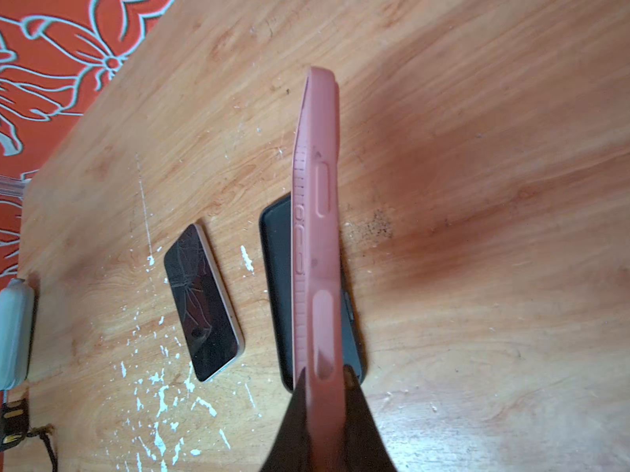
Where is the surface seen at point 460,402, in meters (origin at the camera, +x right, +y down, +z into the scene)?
(0.088, 0.093, 0.156)

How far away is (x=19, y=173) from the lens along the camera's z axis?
718 mm

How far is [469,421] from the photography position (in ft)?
0.502

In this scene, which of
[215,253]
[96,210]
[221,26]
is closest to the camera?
[215,253]

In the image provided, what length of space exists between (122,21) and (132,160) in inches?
9.32

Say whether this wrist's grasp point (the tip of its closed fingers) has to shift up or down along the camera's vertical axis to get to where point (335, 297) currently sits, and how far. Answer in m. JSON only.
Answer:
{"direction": "up", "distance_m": 0.033}

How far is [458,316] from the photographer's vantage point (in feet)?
0.531

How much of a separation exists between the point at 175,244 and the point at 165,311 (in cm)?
7.9

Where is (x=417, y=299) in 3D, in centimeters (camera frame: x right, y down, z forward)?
(7.0, 4.0, 17.6)

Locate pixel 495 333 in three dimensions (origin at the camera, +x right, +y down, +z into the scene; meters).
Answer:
(0.106, 0.053, 0.150)

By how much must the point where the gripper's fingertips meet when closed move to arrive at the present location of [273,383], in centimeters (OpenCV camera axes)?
(-4.1, 7.0, 13.7)

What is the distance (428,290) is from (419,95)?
0.131 metres

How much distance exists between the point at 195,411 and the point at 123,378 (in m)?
0.150

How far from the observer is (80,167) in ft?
1.762

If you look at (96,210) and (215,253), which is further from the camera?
(96,210)

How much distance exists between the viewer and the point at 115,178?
1.476 ft

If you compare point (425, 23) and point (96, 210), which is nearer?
point (425, 23)

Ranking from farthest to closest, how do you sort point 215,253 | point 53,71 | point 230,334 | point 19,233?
point 19,233 → point 53,71 → point 215,253 → point 230,334

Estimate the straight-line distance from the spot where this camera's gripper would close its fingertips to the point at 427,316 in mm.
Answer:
102

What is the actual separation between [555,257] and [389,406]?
132mm

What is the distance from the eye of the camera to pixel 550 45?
14.9cm

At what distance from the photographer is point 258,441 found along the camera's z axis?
23.5 cm

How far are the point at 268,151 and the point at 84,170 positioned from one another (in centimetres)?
46.8

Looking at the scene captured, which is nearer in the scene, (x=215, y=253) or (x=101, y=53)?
(x=215, y=253)

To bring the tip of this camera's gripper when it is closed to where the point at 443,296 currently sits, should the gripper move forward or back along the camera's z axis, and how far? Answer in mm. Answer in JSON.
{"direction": "forward", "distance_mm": 71}

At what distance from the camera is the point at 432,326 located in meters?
0.169

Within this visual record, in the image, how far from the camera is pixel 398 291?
18.3 centimetres
